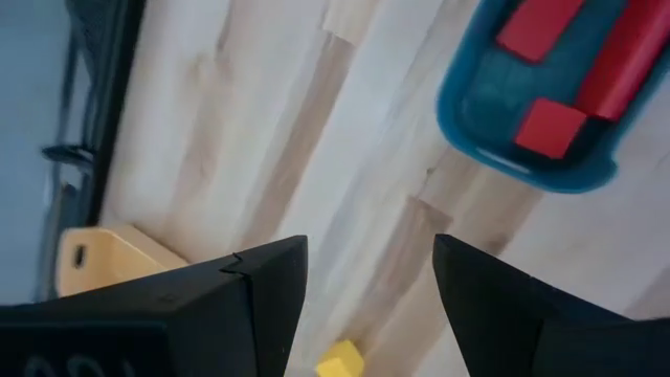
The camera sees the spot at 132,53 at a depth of 14.0 in.
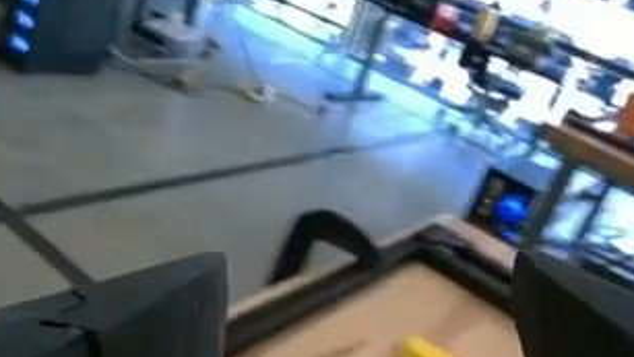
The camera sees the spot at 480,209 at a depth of 108.7 in.
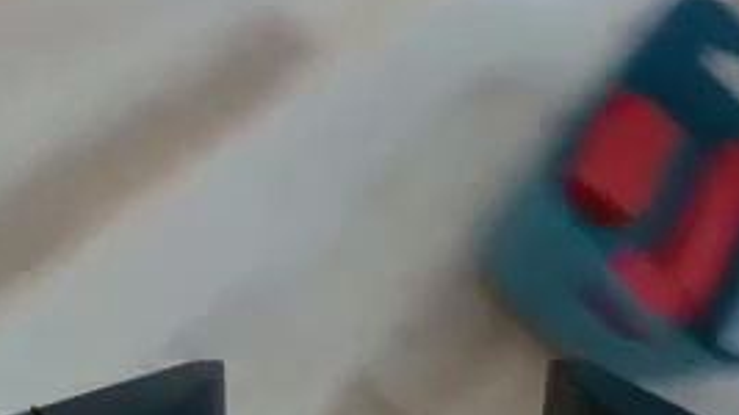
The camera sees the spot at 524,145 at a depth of 15.2 in.
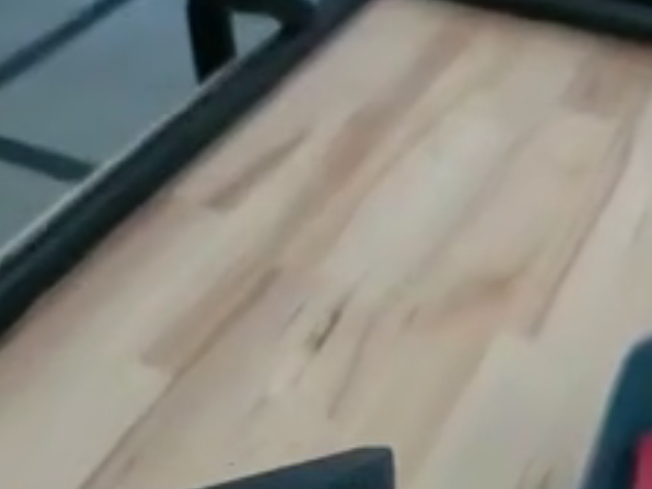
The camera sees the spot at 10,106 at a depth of 92.4 in.
